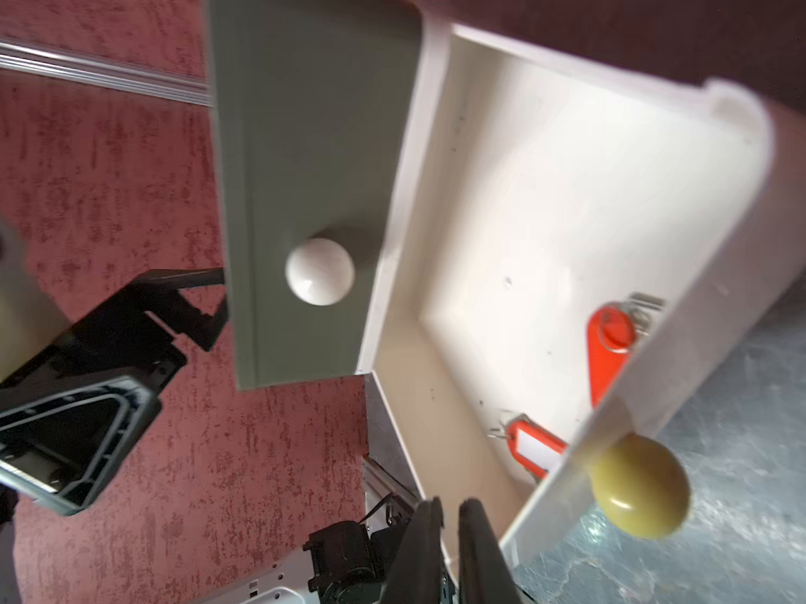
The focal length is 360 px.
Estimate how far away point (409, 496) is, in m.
0.57
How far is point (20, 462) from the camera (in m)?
0.17
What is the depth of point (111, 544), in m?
0.62
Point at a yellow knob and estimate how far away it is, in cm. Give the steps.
Position in the image: (639, 480)
Opposite edges: (607, 516), (678, 461)
Apparent size = √((678 − 607)² + (516 − 461)²) = 90 px
True size ≈ 2.7 cm
Depth = focal length × true size ÷ apparent size = 360 × 2.7 ÷ 90 = 10.8 cm
